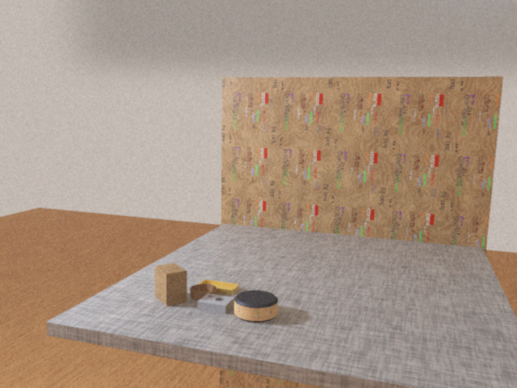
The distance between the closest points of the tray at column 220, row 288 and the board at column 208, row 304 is 54 mm.
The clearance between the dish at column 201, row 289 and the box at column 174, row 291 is 15 mm.
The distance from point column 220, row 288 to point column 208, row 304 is 129 mm.
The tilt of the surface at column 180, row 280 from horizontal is 90 deg.
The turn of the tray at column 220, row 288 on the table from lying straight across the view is 20 deg.
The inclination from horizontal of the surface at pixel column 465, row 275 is 0 deg.
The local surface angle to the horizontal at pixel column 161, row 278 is 90 deg.
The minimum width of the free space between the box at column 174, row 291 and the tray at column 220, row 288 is 52 mm.
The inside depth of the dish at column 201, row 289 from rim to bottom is 16 mm.
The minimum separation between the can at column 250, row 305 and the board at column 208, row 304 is 12 mm.
